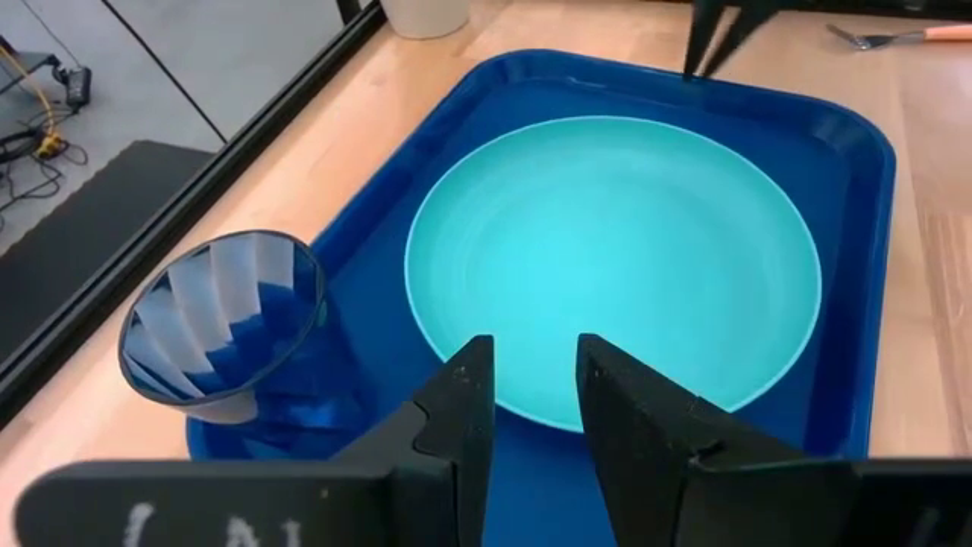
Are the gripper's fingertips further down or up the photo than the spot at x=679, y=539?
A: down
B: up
B: up
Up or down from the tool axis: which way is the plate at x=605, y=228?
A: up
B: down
B: down
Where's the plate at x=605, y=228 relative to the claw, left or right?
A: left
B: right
B: right
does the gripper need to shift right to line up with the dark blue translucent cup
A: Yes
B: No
B: No
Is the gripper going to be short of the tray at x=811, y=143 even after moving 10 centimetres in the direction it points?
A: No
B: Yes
B: Yes
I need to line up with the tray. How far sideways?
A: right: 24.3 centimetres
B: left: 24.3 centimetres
A: right: 24.3 centimetres
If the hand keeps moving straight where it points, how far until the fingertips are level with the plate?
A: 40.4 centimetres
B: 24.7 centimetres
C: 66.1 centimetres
B: 24.7 centimetres
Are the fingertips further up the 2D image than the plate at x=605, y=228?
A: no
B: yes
A: no
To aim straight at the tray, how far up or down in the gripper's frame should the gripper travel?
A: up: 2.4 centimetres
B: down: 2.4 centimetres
A: up: 2.4 centimetres
